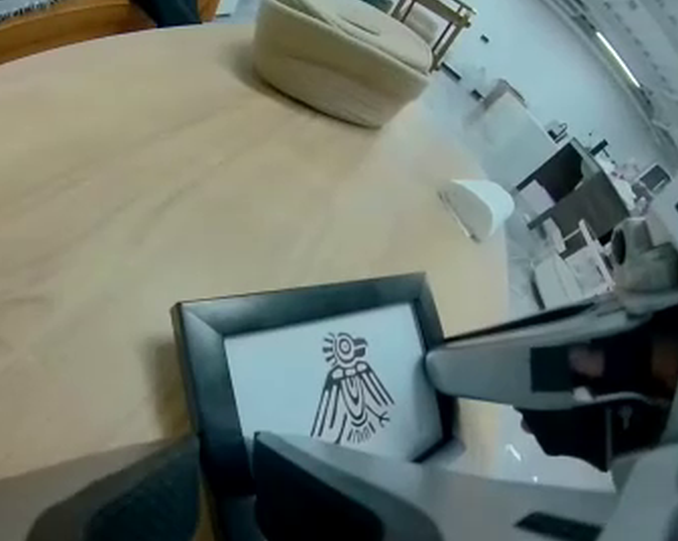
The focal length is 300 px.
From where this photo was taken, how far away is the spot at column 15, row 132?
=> around 10.6 centimetres
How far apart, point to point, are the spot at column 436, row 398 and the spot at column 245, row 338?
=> around 11.4 centimetres
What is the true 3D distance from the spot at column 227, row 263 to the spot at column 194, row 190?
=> around 5.3 centimetres
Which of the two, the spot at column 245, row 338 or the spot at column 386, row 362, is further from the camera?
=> the spot at column 386, row 362
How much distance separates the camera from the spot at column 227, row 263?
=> around 15.4 centimetres
